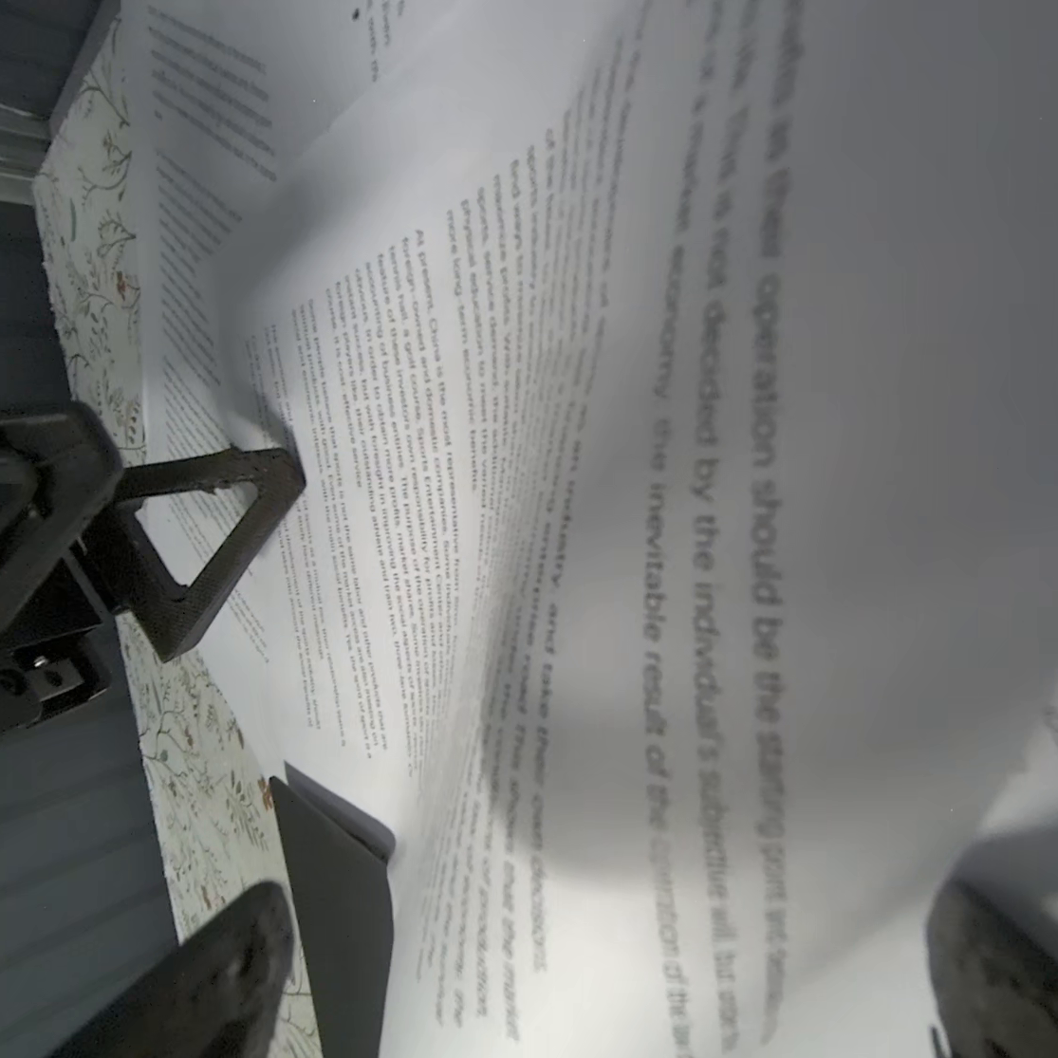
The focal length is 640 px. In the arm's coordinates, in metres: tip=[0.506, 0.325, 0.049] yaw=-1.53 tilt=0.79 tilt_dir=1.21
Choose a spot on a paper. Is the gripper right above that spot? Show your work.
Paper: pixel (673, 298)
Spot straight below the gripper: (729, 820)
Gap right in the image ≈ -0.009 m
Gap up in the image ≈ 0.085 m
Image right, in the arm's axes = (cos(yaw), sin(yaw)) = (cos(-1.53), sin(-1.53)) = (0.041, -0.999)
Image up, in the arm's axes = (-sin(yaw), cos(yaw)) = (0.999, 0.041)
Move = gap right · image right + gap up · image up = -0.009 · (0.041, -0.999) + 0.085 · (0.999, 0.041) = (0.085, 0.012) m
Goal = tip + move = (0.506, 0.325) + (0.085, 0.012) = (0.591, 0.337) m
Length of the move = √(0.085² + 0.012²) = 0.086 m
Lined up (within 0.02 m)? 0.086 ≥ 0.02, so no
